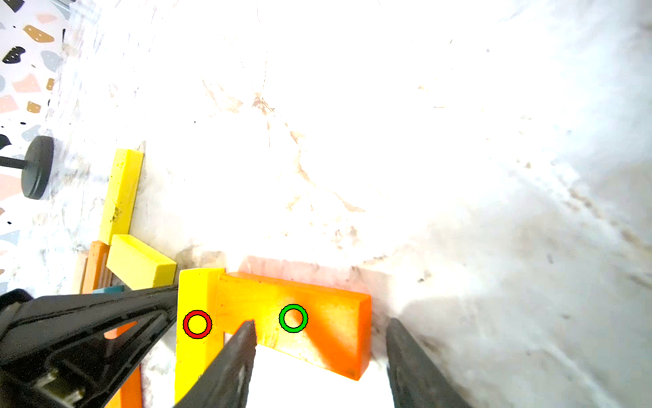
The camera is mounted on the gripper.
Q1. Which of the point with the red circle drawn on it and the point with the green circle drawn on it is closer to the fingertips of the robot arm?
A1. point with the green circle drawn on it

